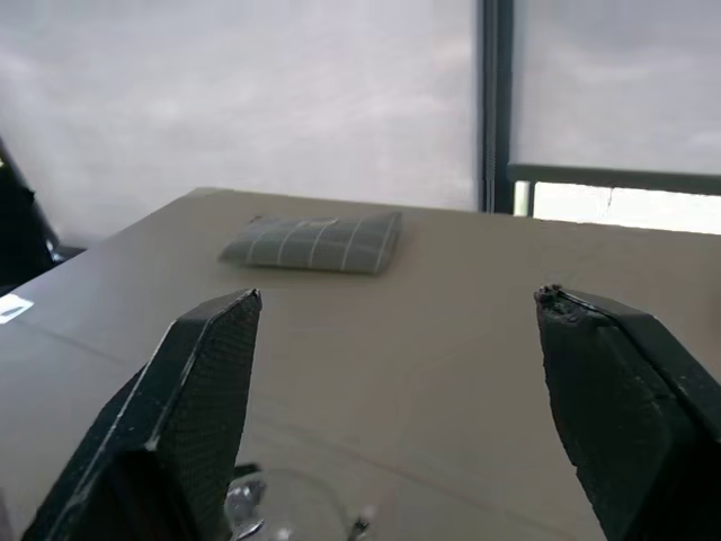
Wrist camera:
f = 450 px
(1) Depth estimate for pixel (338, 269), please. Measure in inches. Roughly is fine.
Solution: 20
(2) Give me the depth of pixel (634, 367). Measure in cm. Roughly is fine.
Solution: 7
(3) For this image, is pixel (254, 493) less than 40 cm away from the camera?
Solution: Yes
